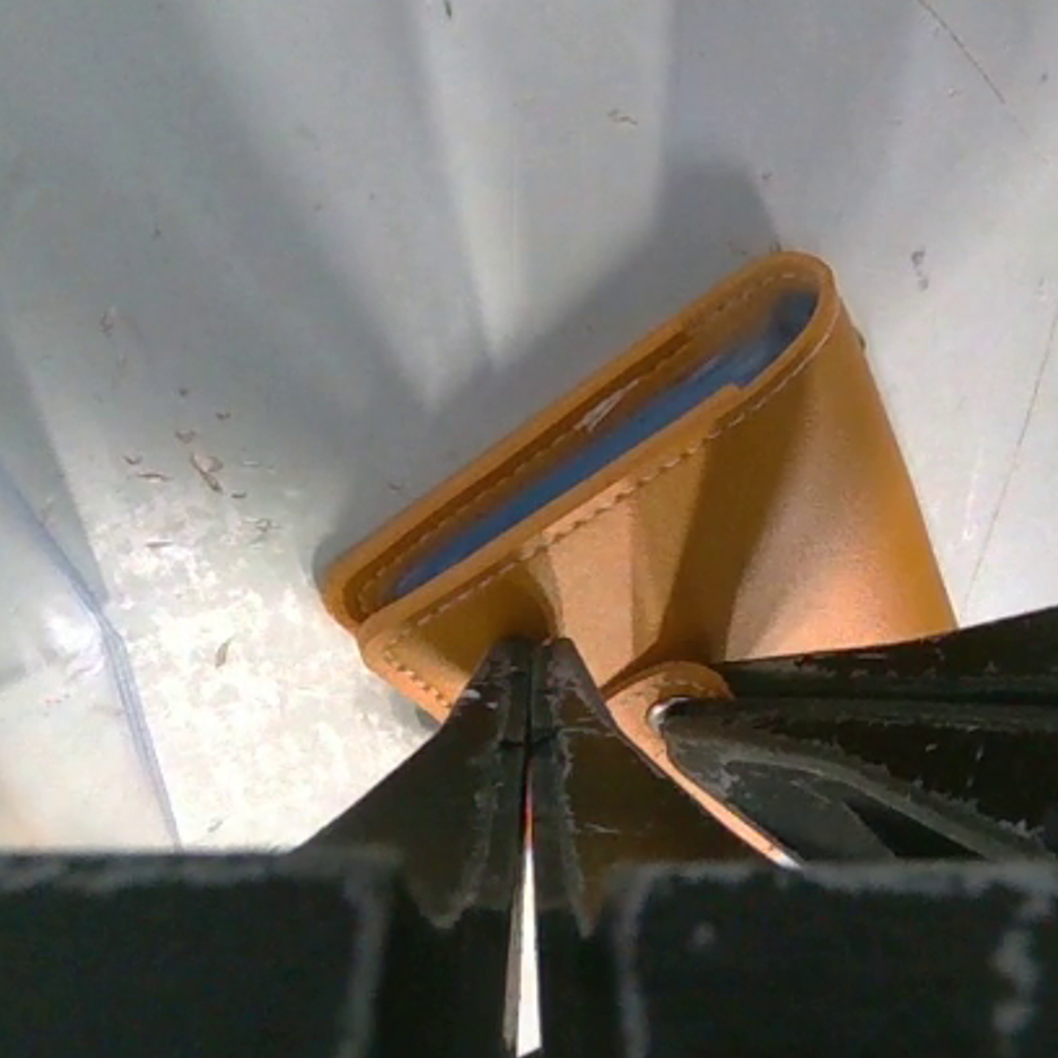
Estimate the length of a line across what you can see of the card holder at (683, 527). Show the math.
Physical span ≈ 8.0 cm
Opposite edges: (334, 617), (890, 431)
Span in the image = √((890 − 334)² + (617 − 431)²) = 586 px
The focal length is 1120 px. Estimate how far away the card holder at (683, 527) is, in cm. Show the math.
Depth = focal length × physical span / span in the image = 1120 × 8.0 / 586 = 15.3 cm
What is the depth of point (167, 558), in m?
0.131
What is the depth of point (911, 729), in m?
0.123
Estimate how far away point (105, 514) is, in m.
0.123
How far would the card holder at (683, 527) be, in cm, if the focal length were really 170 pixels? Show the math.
Depth = focal length × physical span / span in the image = 170 × 8.0 / 586 = 2.3 cm
